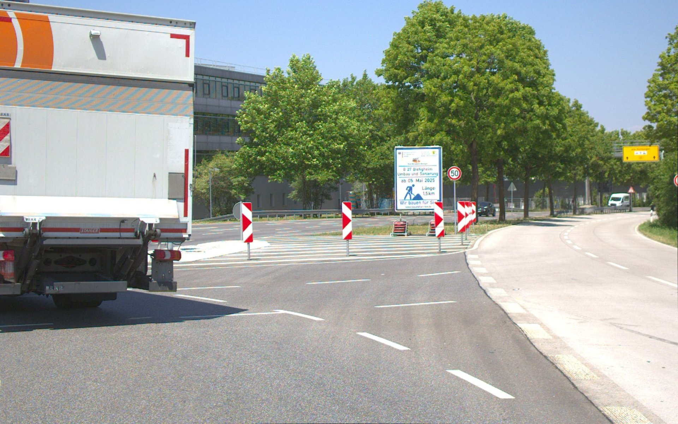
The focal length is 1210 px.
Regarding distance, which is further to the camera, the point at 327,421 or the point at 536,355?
the point at 536,355

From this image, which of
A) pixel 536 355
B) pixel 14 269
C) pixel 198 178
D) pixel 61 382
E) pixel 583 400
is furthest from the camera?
pixel 198 178

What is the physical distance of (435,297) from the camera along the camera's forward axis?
18.7 meters

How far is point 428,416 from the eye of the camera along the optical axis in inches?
325

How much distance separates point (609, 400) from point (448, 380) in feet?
4.84

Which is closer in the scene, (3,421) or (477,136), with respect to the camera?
(3,421)

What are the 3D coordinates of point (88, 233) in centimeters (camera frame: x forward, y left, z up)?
(1321, 271, -27)

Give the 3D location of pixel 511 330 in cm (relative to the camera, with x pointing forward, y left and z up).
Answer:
(1395, -202, -141)

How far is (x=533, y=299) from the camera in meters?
18.5

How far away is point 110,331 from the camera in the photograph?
44.5 ft

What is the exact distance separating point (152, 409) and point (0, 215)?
15.7 feet

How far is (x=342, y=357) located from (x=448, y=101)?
59.4 meters

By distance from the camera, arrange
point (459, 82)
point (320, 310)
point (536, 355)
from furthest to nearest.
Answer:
point (459, 82)
point (320, 310)
point (536, 355)

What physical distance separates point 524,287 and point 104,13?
1017 centimetres

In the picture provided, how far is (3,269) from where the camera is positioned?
15192 mm

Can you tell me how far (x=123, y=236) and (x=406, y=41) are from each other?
59.9 m

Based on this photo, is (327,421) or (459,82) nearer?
(327,421)

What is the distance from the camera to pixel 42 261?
13.2m

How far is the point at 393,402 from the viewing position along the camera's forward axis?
8905 millimetres

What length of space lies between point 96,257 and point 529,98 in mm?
57482

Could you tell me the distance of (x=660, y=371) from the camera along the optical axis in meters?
10.8

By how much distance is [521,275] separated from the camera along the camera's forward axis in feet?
79.5

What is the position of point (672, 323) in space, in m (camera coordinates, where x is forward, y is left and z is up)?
(15.16, -4.21, -1.44)
